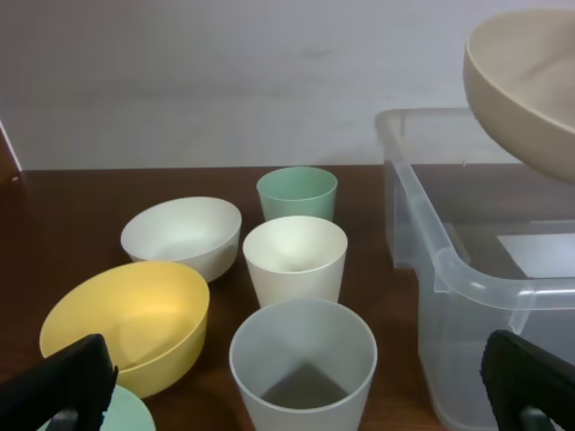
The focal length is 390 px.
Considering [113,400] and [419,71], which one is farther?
[419,71]

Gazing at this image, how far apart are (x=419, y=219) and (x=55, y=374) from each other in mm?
194

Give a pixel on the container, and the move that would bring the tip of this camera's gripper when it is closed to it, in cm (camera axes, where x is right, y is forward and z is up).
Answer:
(443, 269), offset (7.5, 9.4, 0.7)

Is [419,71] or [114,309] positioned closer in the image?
[114,309]

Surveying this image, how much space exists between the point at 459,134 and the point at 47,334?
0.398 meters

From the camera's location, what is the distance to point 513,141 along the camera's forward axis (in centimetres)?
22.8

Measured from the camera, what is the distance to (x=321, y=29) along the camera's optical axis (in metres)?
0.538

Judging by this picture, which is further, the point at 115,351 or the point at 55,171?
the point at 55,171

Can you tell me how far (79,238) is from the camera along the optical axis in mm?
485

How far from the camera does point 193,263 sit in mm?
355

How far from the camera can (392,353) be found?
0.300 m

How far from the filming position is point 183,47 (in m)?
0.571

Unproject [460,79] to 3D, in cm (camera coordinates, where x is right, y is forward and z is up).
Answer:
(24.8, 54.5, 19.5)

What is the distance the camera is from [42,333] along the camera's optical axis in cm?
27.8

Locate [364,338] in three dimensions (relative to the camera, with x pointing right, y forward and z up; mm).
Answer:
(44, 216, -69)

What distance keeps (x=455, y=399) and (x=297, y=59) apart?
476 mm

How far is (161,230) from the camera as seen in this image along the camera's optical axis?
1.427 feet

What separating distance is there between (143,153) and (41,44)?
210mm
